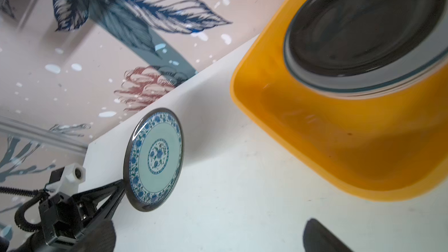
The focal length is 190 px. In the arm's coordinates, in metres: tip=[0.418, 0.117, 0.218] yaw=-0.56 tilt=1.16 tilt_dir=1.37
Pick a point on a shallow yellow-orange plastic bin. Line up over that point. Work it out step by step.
Shallow yellow-orange plastic bin: pixel (386, 145)
Spot straight below the gripper: (314, 240)
Offset right in the picture ≈ 0.101 m
Offset up in the picture ≈ 0.082 m
Picture right, in the arm's axes = (cos(yaw), sin(yaw)) = (cos(-0.56), sin(-0.56)) = (0.847, -0.531)
Picture up, in the arm's axes = (-sin(yaw), cos(yaw)) = (0.531, 0.847)
Move = offset right × picture right + offset up × picture up = 0.101 × (0.847, -0.531) + 0.082 × (0.531, 0.847) = (0.129, 0.016) m
New position = tip + move = (0.418, 0.117) + (0.129, 0.016) = (0.547, 0.133) m
Distance to move = √(0.129² + 0.016²) = 0.130 m
Lined up to begin with (within 0.02 m)? 0.130 ≥ 0.02, so no
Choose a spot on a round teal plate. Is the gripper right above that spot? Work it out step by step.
Round teal plate: pixel (154, 155)
Spot straight below the gripper: (314, 240)
Offset right in the picture ≈ -0.191 m
Offset up in the picture ≈ 0.116 m
Picture right, in the arm's axes = (cos(yaw), sin(yaw)) = (cos(-0.56), sin(-0.56)) = (0.847, -0.531)
Picture up, in the arm's axes = (-sin(yaw), cos(yaw)) = (0.531, 0.847)
Move = offset right × picture right + offset up × picture up = -0.191 × (0.847, -0.531) + 0.116 × (0.531, 0.847) = (-0.100, 0.200) m
New position = tip + move = (0.418, 0.117) + (-0.100, 0.200) = (0.318, 0.317) m
Distance to move = √((-0.100)² + 0.200²) = 0.224 m
Lined up (within 0.02 m)? 0.224 ≥ 0.02, so no
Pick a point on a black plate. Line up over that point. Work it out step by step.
Black plate: pixel (373, 13)
Spot straight below the gripper: (314, 240)
Offset right in the picture ≈ 0.142 m
Offset up in the picture ≈ 0.214 m
Picture right, in the arm's axes = (cos(yaw), sin(yaw)) = (cos(-0.56), sin(-0.56)) = (0.847, -0.531)
Picture up, in the arm's axes = (-sin(yaw), cos(yaw)) = (0.531, 0.847)
Move = offset right × picture right + offset up × picture up = 0.142 × (0.847, -0.531) + 0.214 × (0.531, 0.847) = (0.234, 0.106) m
New position = tip + move = (0.418, 0.117) + (0.234, 0.106) = (0.652, 0.223) m
Distance to move = √(0.234² + 0.106²) = 0.257 m
Lined up to begin with (within 0.02 m)? 0.257 ≥ 0.02, so no
